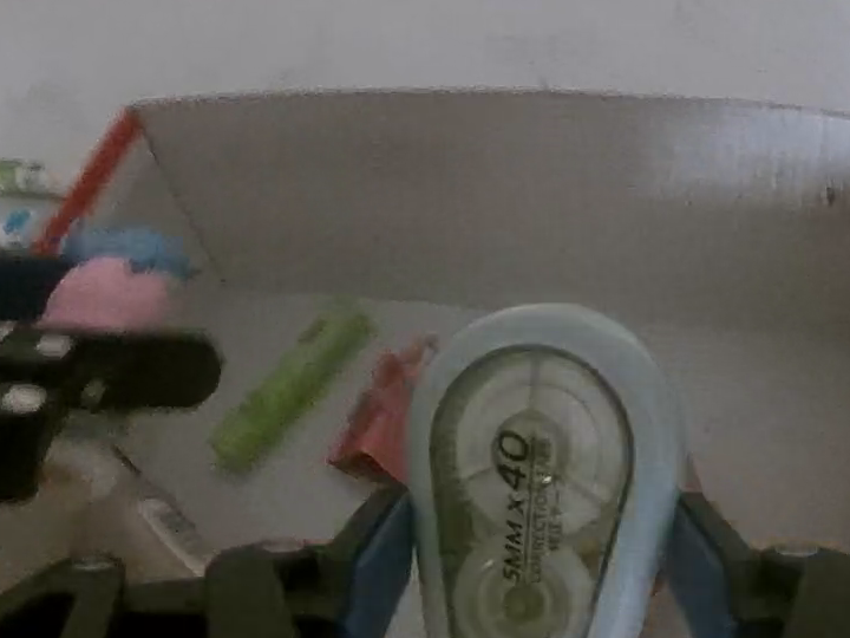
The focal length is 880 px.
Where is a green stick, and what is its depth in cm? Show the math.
Pixel: (291, 392)
Edge pixels: (217, 468), (363, 311)
Apparent span = sqrt((363 - 217)**2 + (468 - 311)**2) = 214 px
Actual span ~ 8.4 cm
Depth = focal length * actual span / apparent span = 880 * 8.4 / 214 = 34.5 cm
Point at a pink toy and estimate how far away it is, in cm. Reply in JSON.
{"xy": [108, 298], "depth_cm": 18.6}
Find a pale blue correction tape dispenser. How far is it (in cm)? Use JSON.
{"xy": [538, 505], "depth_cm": 12.8}
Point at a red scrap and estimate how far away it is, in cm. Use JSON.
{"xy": [379, 416], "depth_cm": 29.9}
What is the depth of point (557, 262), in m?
0.318
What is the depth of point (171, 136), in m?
0.304
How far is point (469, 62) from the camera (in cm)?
45.8
